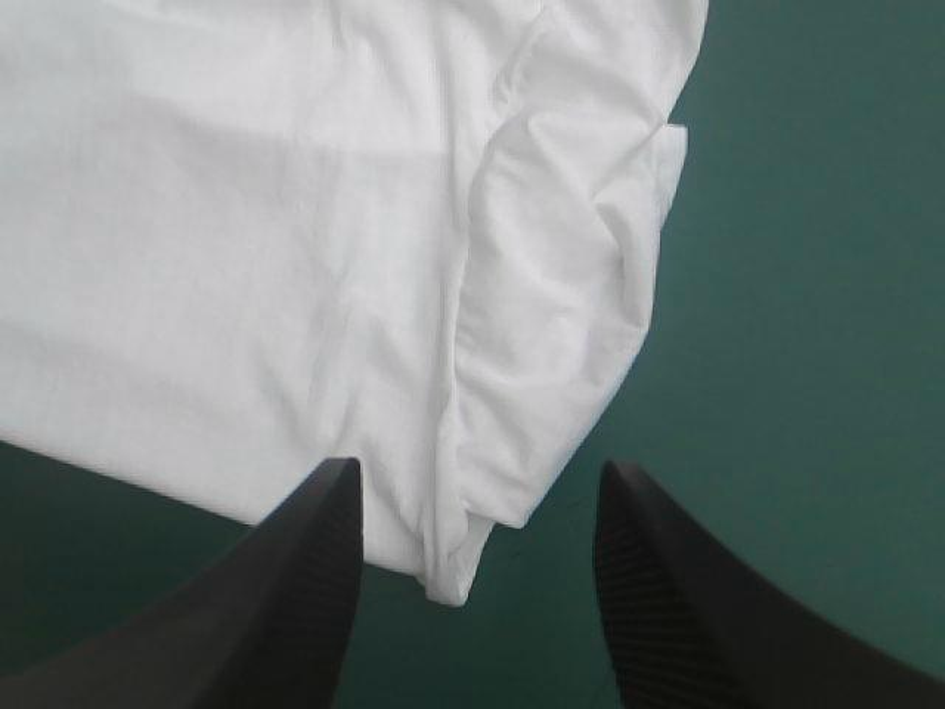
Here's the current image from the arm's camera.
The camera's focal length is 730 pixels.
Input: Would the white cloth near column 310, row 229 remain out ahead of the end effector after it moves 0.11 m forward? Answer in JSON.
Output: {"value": true}
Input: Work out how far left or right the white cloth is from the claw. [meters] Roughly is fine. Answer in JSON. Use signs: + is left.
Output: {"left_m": 0.07}
